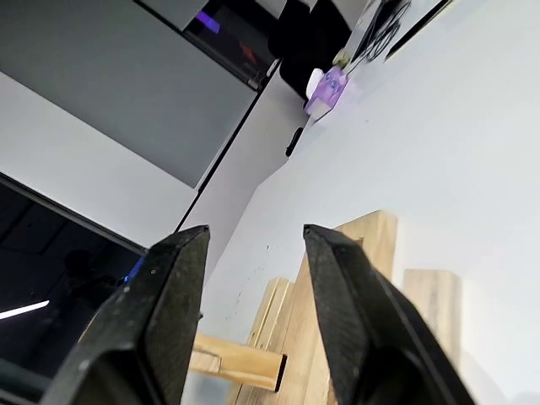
How far away does the spot at (387, 44) sit from the point where this was shot?
a. 95 inches
b. 50 inches
c. 26 inches
-> c
If I'm looking through this camera, how far away is the spot at (368, 226)?
a. 11 inches
b. 5 inches
-> a
Could you estimate how far the spot at (263, 337) is from the camera?
a. 15 inches
b. 8 inches
c. 27 inches
d. 50 inches
-> a
Checking: how far is the spot at (315, 124) from my camera right now?
a. 152 inches
b. 33 inches
c. 71 inches
-> b
farther from camera: the spot at (427, 300) or the spot at (174, 286)?
a. the spot at (427, 300)
b. the spot at (174, 286)
-> a
Find the distance between the spot at (368, 226) and the spot at (387, 44).
a. 25 inches
b. 13 inches
c. 7 inches
d. 4 inches
-> a
I want to know how far the spot at (427, 300) is from the spot at (263, 337).
a. 6 inches
b. 3 inches
c. 9 inches
d. 2 inches
-> c
